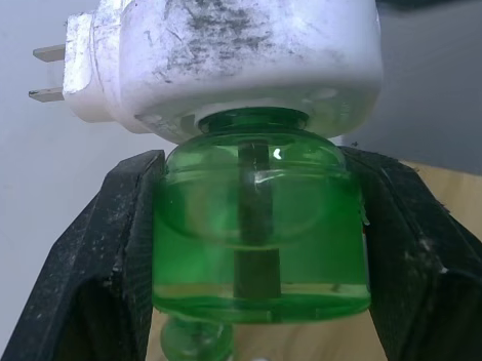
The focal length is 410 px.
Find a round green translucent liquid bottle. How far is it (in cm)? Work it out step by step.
Pixel: (291, 204)
Endpoints: (155, 215), (362, 215)
Span in pixels = 362 - 155 = 207 px
True span ~ 3.9 cm
Depth = focal length * true span / span in pixels = 410 * 3.9 / 207 = 7.7 cm
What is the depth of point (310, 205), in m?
0.072
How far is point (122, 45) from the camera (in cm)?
7.5
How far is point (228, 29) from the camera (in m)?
0.066
